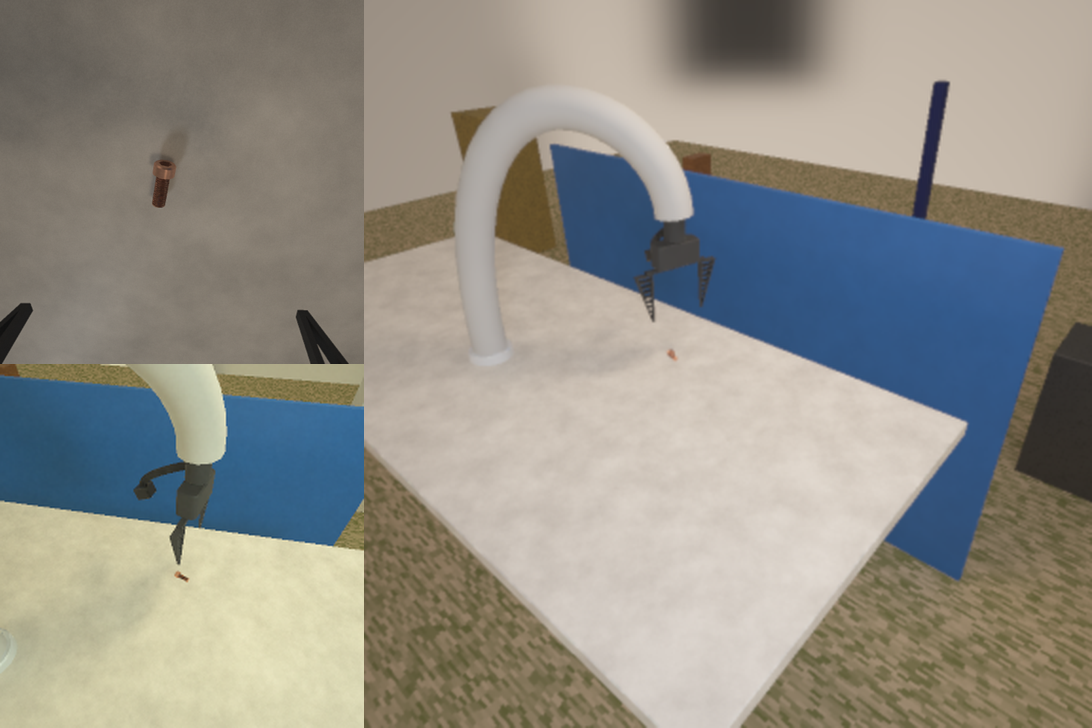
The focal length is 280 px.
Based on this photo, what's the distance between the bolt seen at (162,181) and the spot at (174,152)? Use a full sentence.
Between the bolt seen at (162,181) and the spot at (174,152), the distance is 0.022 meters.
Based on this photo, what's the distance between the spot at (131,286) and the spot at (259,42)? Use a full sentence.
Between the spot at (131,286) and the spot at (259,42), the distance is 0.217 meters.
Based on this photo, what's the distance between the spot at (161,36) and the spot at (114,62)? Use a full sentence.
Between the spot at (161,36) and the spot at (114,62), the distance is 0.033 meters.
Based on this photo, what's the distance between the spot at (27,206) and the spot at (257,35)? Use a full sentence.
Between the spot at (27,206) and the spot at (257,35), the distance is 0.205 meters.
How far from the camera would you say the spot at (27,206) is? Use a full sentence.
The range from the camera to the spot at (27,206) is 0.223 meters.
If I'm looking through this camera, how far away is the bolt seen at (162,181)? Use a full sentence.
The camera depth at the bolt seen at (162,181) is 0.191 meters.
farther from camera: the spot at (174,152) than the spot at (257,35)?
Yes
